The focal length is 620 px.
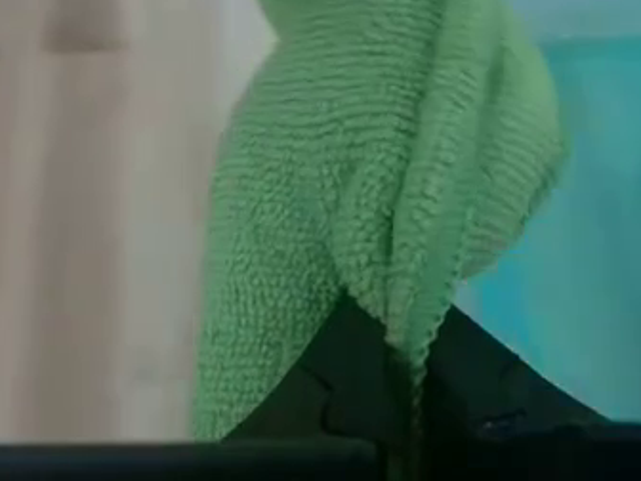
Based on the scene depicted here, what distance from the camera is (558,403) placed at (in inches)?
2.58

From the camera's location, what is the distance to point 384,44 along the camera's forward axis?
11.3cm

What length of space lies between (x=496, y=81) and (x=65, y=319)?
0.204 metres

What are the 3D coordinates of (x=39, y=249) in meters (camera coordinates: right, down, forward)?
(-0.120, 0.003, 0.262)

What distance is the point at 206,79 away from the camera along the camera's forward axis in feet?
0.970

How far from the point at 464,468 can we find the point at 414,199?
4.6 centimetres

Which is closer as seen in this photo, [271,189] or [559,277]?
[271,189]

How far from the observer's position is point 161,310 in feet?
0.836

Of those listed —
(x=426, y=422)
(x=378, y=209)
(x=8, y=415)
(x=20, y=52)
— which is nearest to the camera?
(x=426, y=422)

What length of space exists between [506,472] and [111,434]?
0.213 meters

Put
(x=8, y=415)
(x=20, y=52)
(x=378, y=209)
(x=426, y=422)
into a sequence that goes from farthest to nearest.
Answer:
(x=20, y=52) > (x=8, y=415) > (x=378, y=209) > (x=426, y=422)

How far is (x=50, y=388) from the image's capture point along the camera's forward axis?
0.795ft

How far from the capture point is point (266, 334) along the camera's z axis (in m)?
0.110

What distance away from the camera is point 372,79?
0.112 m

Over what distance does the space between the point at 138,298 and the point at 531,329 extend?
0.532 ft

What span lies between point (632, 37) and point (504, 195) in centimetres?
25.7

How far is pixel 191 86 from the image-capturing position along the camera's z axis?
293 millimetres

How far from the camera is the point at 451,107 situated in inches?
4.13

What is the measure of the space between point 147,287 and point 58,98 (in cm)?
10.6

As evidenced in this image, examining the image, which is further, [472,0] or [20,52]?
[20,52]

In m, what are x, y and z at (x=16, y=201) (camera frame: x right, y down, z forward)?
(-0.134, -0.017, 0.269)

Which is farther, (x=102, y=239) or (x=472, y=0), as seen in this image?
(x=102, y=239)

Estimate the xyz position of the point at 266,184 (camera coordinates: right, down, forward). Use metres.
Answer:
(-0.010, -0.011, 0.116)
